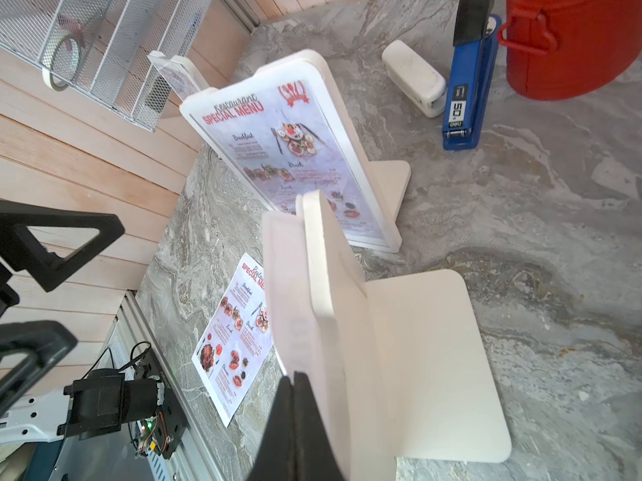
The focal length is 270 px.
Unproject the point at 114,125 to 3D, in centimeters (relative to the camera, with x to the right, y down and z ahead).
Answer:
(-45.4, -23.6, 54.5)

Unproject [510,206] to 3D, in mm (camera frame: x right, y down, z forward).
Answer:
(179, -30, 275)

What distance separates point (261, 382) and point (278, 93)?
1.156 feet

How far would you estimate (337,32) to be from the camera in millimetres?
472

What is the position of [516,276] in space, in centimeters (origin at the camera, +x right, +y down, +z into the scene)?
(17.3, 3.0, 26.0)

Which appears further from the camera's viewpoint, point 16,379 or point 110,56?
point 110,56

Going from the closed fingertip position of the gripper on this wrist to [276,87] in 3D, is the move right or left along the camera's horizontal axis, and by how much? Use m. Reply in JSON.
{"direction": "left", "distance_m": 0.022}

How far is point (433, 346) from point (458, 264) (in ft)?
0.27

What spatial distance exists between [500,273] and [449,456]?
0.525 ft

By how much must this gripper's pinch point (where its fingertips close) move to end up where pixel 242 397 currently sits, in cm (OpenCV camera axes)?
(-11.0, 16.8, 29.7)

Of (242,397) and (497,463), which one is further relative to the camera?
(242,397)

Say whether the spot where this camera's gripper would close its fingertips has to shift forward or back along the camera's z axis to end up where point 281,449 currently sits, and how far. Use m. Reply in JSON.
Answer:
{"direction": "back", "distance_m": 0.032}

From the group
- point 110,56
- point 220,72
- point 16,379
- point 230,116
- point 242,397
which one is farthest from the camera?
point 220,72

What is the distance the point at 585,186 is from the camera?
0.25 metres

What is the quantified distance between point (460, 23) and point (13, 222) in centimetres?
41.2

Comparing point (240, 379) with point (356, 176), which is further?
point (240, 379)

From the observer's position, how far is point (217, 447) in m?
0.40

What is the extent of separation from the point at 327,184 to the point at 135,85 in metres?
0.49

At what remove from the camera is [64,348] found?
102 millimetres

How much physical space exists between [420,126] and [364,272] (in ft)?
0.60

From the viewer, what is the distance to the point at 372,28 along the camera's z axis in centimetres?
43.1

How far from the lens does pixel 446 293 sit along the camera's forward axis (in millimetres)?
283

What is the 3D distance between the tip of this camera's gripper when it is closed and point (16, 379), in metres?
0.11

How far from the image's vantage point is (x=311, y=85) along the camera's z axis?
167 millimetres

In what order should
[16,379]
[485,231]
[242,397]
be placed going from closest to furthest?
[16,379]
[485,231]
[242,397]

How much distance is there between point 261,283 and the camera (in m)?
0.43

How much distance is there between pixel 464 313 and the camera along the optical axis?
0.894 ft
